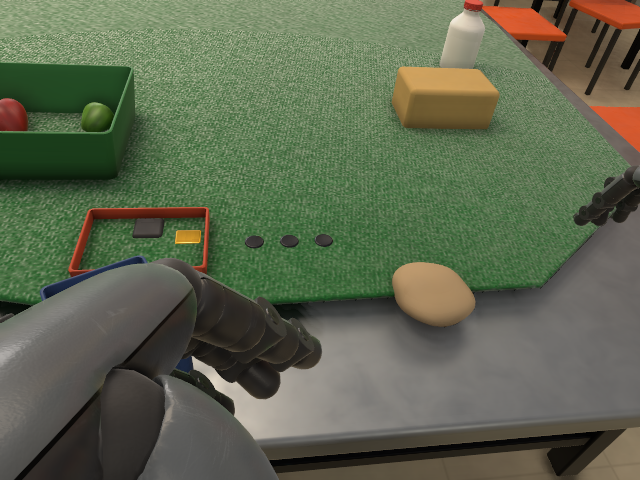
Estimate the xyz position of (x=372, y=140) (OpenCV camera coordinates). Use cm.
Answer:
(12.0, -22.8, 111.6)

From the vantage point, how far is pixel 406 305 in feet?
2.463

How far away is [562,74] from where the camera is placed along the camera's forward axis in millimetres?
3601

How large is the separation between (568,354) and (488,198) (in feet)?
1.153

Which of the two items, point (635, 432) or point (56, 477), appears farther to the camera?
point (635, 432)

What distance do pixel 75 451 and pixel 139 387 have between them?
1.7cm

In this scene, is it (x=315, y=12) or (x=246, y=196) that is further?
(x=315, y=12)

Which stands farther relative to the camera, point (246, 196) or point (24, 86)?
point (24, 86)

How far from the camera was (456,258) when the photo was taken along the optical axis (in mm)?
848

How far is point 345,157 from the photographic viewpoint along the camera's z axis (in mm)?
1053

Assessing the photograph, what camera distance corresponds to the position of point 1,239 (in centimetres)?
78.5

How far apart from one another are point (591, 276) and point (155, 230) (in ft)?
2.571

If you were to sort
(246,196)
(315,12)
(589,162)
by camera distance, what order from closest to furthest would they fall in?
(246,196)
(589,162)
(315,12)

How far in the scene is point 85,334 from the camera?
3.25 inches

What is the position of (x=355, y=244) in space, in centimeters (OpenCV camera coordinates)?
(6.2, 0.8, 85.1)

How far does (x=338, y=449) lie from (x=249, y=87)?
3.055ft

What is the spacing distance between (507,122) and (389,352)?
30.91 inches

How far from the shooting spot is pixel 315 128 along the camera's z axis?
3.718 feet

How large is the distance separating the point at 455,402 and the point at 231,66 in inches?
41.62

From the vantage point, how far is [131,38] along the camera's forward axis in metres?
1.420

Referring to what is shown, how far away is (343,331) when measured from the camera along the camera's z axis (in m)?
0.753

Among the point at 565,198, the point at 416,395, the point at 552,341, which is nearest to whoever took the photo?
the point at 416,395

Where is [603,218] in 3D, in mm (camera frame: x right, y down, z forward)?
(315, -24, 541)
